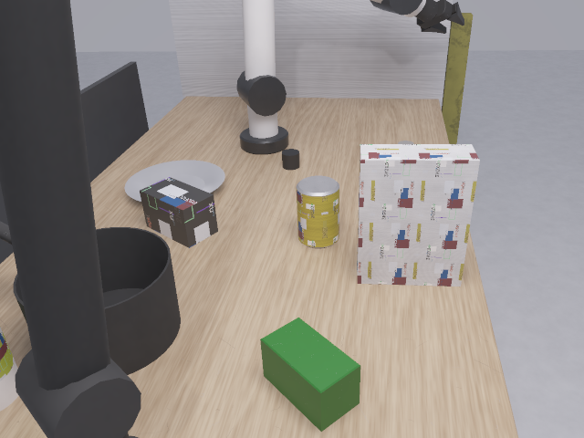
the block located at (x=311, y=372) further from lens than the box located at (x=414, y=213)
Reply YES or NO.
NO
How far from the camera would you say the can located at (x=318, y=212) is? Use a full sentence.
In this image, the depth of the can located at (x=318, y=212) is roughly 877 mm.
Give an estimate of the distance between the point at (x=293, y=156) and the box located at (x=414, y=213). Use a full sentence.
Between the point at (x=293, y=156) and the box located at (x=414, y=213), the distance is 488 mm.
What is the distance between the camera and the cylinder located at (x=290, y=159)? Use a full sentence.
The distance from the camera to the cylinder located at (x=290, y=159) is 1191 mm.
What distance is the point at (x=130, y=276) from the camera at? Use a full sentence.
The camera sees the point at (x=130, y=276) at a depth of 822 mm.
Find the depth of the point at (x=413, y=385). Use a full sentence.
From the viewpoint of this photo, the point at (x=413, y=385) is 647 mm away.
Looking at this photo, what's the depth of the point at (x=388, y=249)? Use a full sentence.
The estimated depth of the point at (x=388, y=249) from the camera is 789 mm.
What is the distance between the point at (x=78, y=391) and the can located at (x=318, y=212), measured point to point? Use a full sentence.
The segment joining the point at (x=78, y=391) and the can located at (x=318, y=212) has a length of 532 mm.
